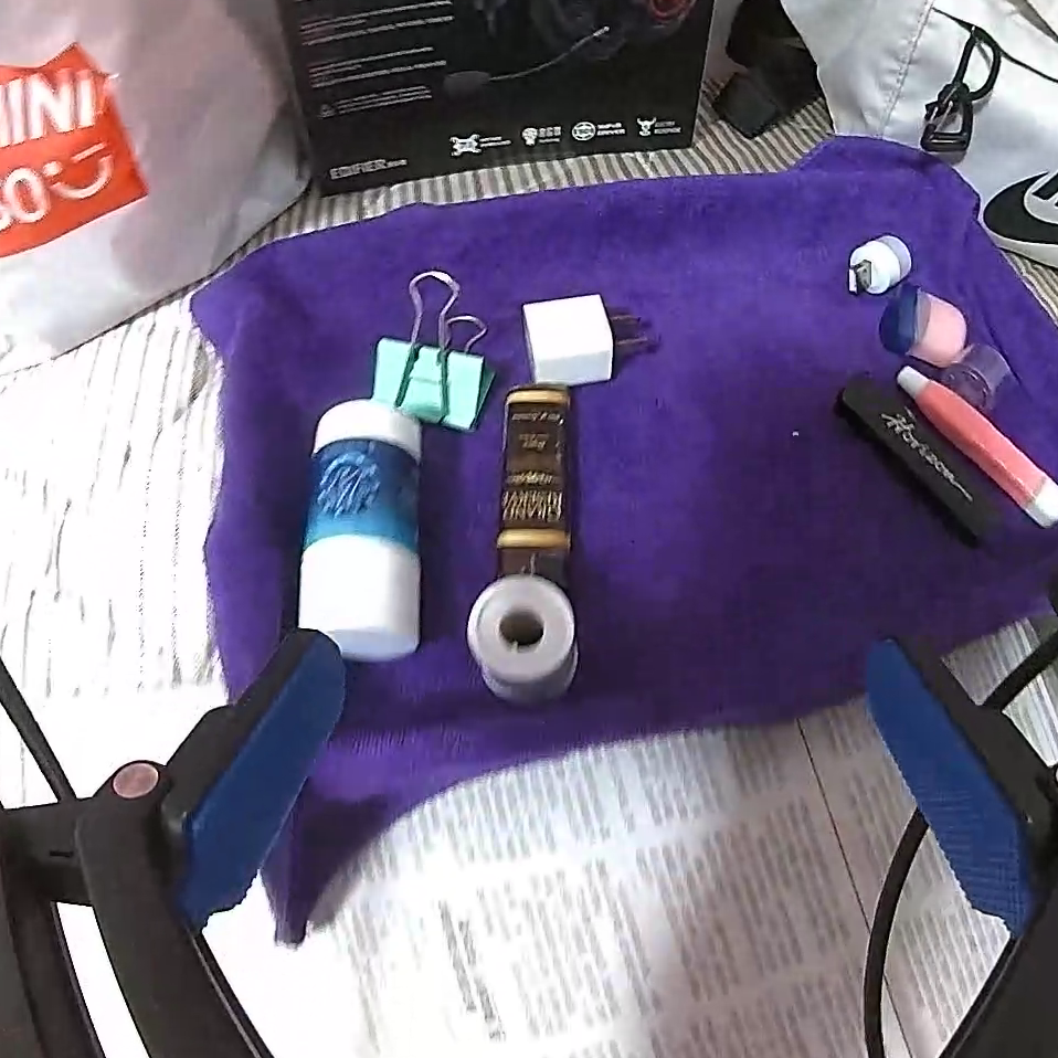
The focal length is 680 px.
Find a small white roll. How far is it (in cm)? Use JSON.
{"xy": [521, 620], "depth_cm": 18.0}
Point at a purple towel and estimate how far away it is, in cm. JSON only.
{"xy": [749, 546], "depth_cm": 22.4}
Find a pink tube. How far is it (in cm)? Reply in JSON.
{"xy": [958, 421], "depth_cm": 24.4}
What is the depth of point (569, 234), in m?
0.28
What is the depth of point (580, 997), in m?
0.15
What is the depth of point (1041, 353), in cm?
25.4
